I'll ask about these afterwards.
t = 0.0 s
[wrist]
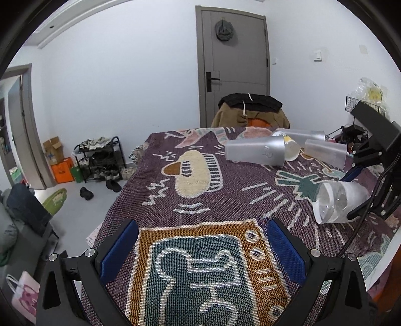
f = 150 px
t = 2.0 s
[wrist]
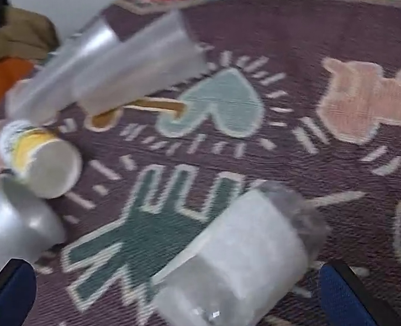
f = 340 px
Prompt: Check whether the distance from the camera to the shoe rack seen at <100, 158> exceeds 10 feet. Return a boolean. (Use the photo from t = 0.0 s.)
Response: false

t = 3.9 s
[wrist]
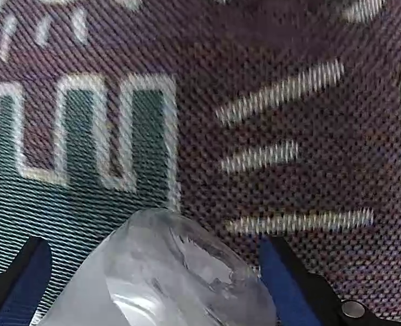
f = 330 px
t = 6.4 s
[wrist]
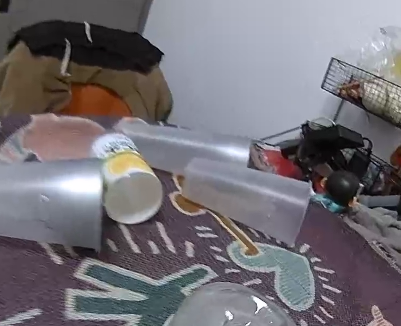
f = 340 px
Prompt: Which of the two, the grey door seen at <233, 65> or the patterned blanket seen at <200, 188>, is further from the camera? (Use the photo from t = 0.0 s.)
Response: the grey door

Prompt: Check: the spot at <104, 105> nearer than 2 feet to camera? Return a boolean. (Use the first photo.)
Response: false

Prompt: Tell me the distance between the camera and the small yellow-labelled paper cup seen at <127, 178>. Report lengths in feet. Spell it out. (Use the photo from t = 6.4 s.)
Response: one foot

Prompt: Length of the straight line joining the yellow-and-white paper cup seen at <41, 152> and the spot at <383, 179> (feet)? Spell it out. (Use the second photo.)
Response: one foot

